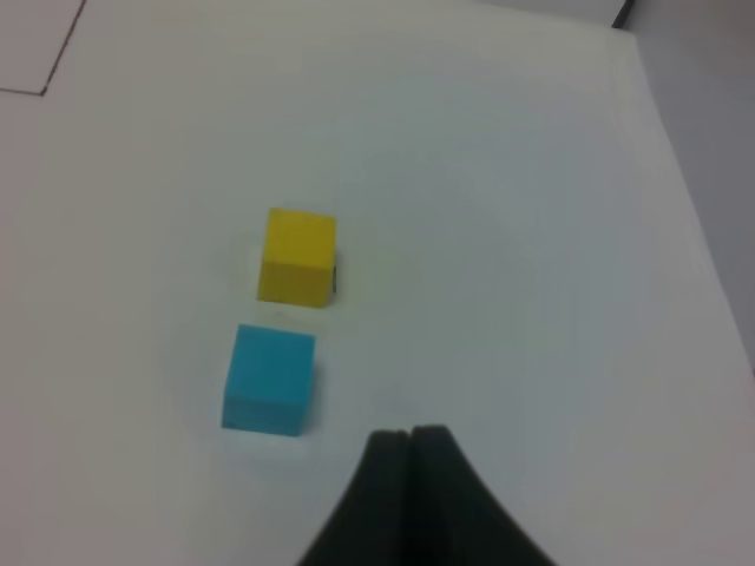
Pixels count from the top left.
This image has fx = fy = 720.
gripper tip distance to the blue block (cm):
23.7
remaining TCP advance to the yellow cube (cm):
28.5
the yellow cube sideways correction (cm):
left 3.9
